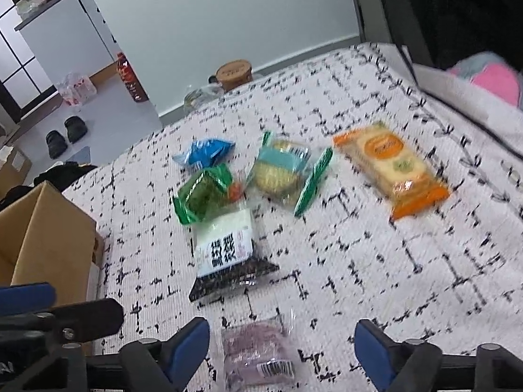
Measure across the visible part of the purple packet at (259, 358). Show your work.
Real size ≈ 4.2 cm
Edges: (254, 321), (263, 385)
Apparent size = √((263 − 254)² + (385 − 321)²) = 65 px
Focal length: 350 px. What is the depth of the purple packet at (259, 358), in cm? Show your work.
Depth = focal length × real size ÷ apparent size = 350 × 4.2 ÷ 65 = 22.6 cm
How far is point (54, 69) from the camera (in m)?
1.945
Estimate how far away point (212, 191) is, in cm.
28.2
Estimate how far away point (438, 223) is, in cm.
24.4
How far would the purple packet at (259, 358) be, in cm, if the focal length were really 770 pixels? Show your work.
Depth = focal length × real size ÷ apparent size = 770 × 4.2 ÷ 65 = 49.8 cm
